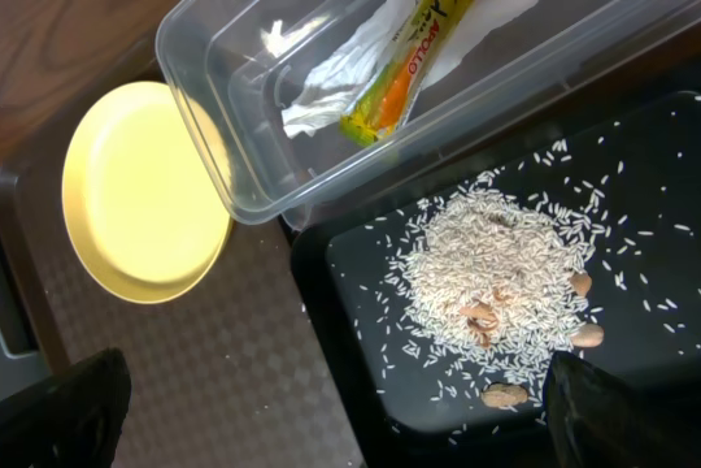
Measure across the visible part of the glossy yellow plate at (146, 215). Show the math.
Actual size ≈ 18.2 cm
Edge pixels: (92, 107), (180, 294)
Size in pixels = √((180 − 92)² + (294 − 107)²) = 207 px
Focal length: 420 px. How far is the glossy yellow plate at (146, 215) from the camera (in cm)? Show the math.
Distance from the camera = focal length × actual size / size in pixels = 420 × 18.2 / 207 = 36.9 cm
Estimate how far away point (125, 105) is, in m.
0.36
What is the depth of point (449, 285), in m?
0.28
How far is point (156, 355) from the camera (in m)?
0.38
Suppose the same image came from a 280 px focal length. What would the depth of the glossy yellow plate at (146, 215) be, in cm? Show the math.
Distance from the camera = focal length × actual size / size in pixels = 280 × 18.2 / 207 = 24.6 cm
